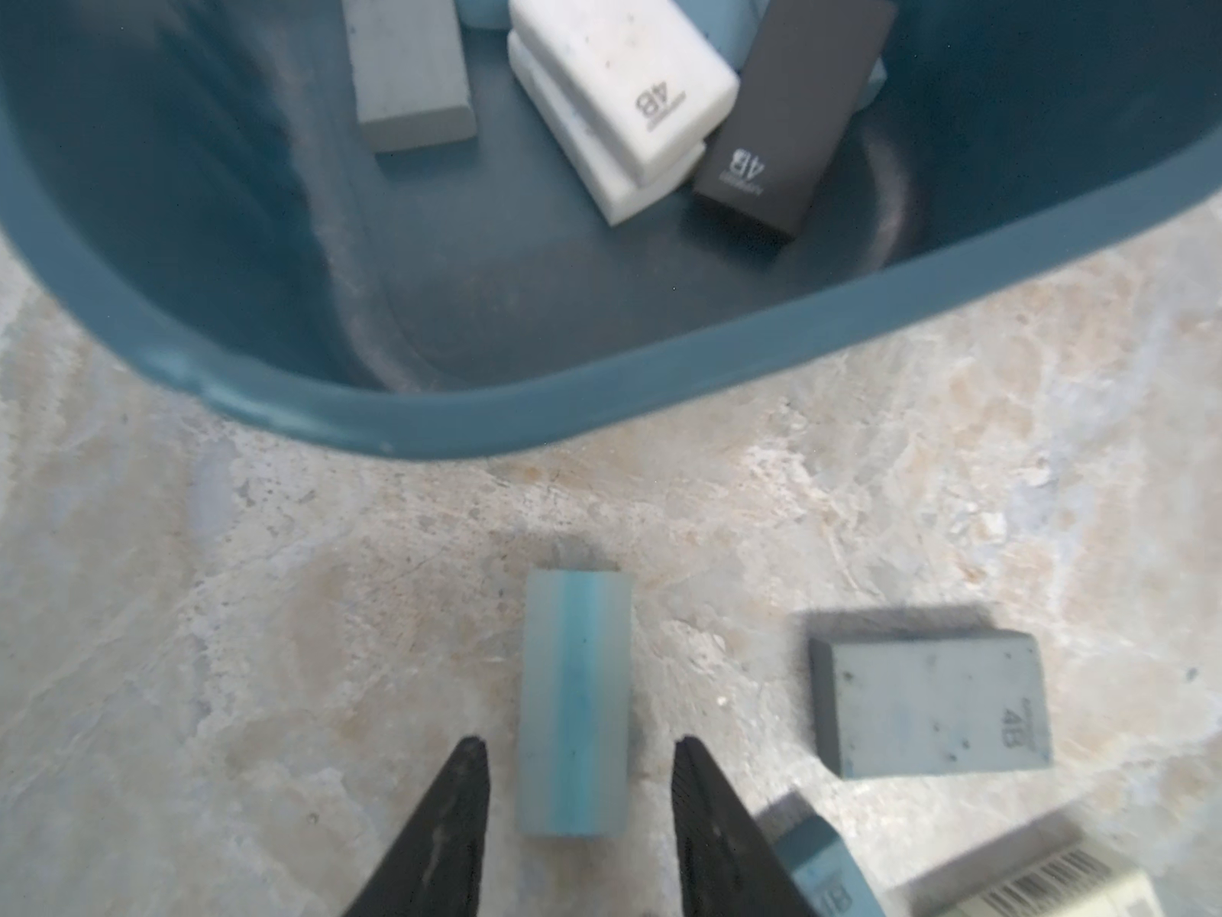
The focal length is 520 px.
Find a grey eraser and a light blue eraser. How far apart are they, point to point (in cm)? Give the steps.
Grey eraser: pixel (922, 704), depth ~ 10.3 cm
Light blue eraser: pixel (575, 628), depth ~ 9.8 cm
Offset in the image plane ~ 7.2 cm
Depth offset = 10.3 - 9.8 = 0.5 cm
Straight-line distance = sqrt(offset in the image plane**2 + depth offset**2) = sqrt(7.2**2 + 0.5**2) = 7.2 cm
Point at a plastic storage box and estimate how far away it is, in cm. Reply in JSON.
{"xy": [412, 303], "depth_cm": 11.4}
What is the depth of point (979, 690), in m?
0.10
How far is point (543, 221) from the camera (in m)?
0.12
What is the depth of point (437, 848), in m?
0.07
